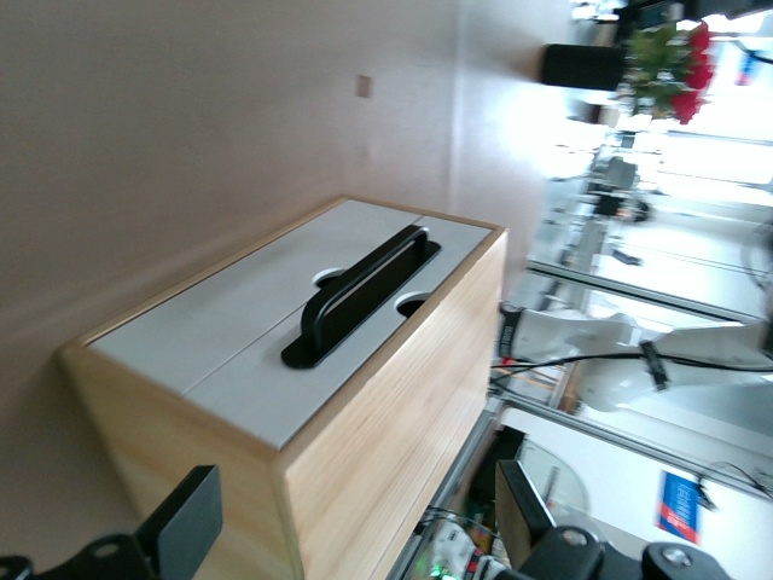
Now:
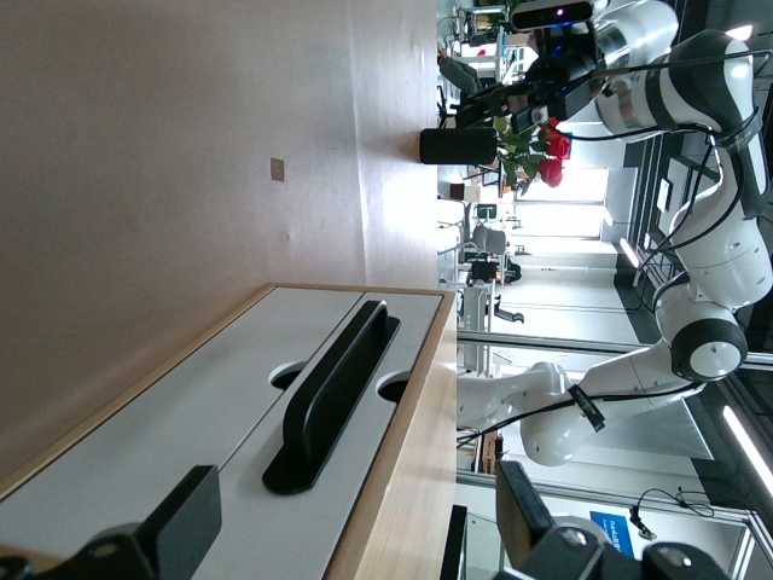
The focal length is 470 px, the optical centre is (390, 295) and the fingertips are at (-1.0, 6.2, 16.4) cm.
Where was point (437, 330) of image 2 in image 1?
[471, 261]
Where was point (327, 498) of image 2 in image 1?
[323, 377]
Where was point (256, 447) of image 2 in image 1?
[285, 330]
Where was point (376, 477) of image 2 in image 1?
[364, 371]
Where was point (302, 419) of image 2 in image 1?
[315, 315]
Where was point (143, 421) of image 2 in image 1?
[213, 294]
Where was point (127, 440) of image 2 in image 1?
[199, 306]
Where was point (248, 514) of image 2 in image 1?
[264, 375]
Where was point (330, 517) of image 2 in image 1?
[319, 391]
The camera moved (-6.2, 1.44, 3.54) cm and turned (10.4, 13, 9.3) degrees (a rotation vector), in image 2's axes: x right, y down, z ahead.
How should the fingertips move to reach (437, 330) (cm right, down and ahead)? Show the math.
Match in image 1: (471, 261)
Lens distortion: small
With the camera's turn undone = (471, 261) rotated by (-10.4, -13, -9.3) degrees = (364, 343)
Shift in x = 364 − 437 = -73 px
Pixels from centre = 364 − 390 = -26 px
Depth = (focal length × move right − pixels from centre × move ahead) ÷ shift = (470 × (-6.2) − (-26) × 3.54) ÷ (-73) = (-2914 − (-92.04)) ÷ (-73) = -2821.96 ÷ (-73) = 38.7 cm
Right of the camera = (x − centre x) × depth ÷ focal length = (437 − 390) × 38.7 ÷ 470 = 3.9 cm
Down from the camera = (y − centre y) × depth ÷ focal length = (330 − 295) × 38.7 ÷ 470 = 2.9 cm
From the fingertips = (right, down, depth) − fingertips = (3.9, 2.9, 38.7) − (-1.0, 6.2, 16.4) = (4.9, -3.3, 22.3) cm
Between the fingers? no
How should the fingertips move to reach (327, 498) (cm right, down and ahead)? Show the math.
Match in image 1: (323, 377)
Lens distortion: small
With the camera's turn undone = (323, 377) rotated by (-10.4, -13, -9.3) degrees = (225, 497)
Shift in x = 225 − 327 = -102 px
Pixels from centre = 225 − 390 = -165 px
Depth = (focal length × move right − pixels from centre × move ahead) ÷ shift = (470 × (-6.2) − (-165) × 3.54) ÷ (-102) = (-2914 − (-584.1)) ÷ (-102) = -2329.9 ÷ (-102) = 22.8 cm
Right of the camera = (x − centre x) × depth ÷ focal length = (327 − 390) × 22.8 ÷ 470 = -3.1 cm
Down from the camera = (y − centre y) × depth ÷ focal length = (498 − 295) × 22.8 ÷ 470 = 9.8 cm
From the fingertips = (right, down, depth) − fingertips = (-3.1, 9.8, 22.8) − (-1.0, 6.2, 16.4) = (-2.1, 3.6, 6.4) cm
Between the fingers? no
